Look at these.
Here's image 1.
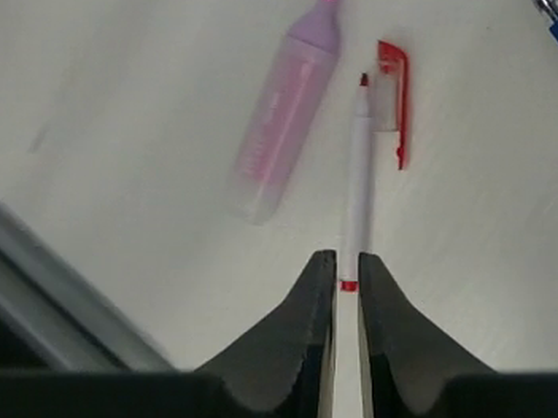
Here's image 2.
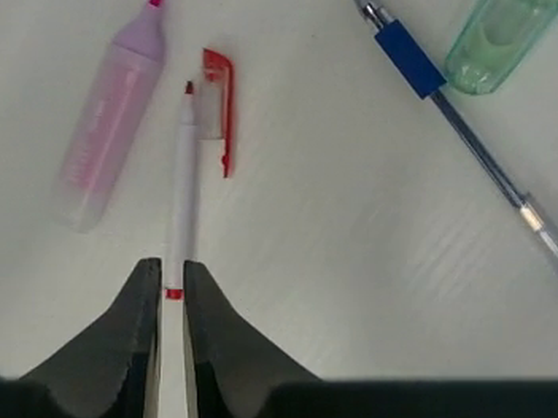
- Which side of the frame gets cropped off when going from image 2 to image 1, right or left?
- Right.
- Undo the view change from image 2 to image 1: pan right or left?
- Right.
